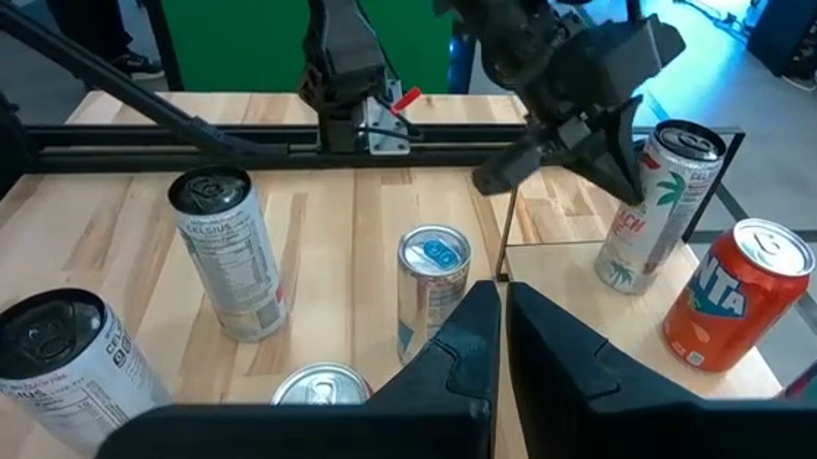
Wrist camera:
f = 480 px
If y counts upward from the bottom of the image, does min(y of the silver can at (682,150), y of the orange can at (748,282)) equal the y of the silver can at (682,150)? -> no
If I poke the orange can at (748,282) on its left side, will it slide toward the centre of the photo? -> no
